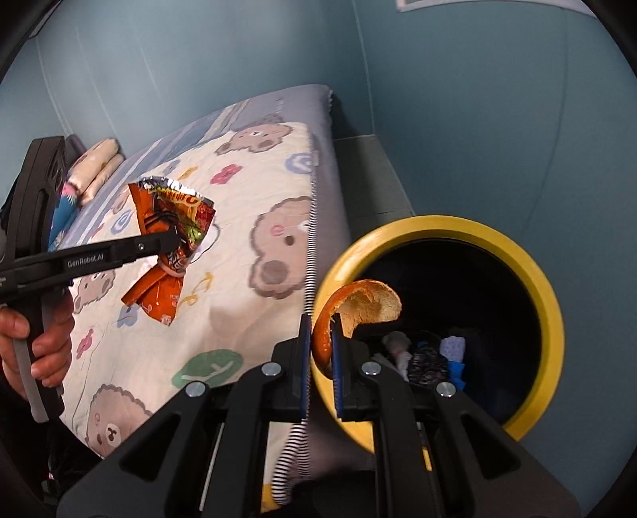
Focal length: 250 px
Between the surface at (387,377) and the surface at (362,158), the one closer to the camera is the surface at (387,377).
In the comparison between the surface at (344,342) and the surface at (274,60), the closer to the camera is the surface at (344,342).
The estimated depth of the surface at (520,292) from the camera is 21.8 centimeters.
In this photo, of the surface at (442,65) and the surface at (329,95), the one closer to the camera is the surface at (442,65).
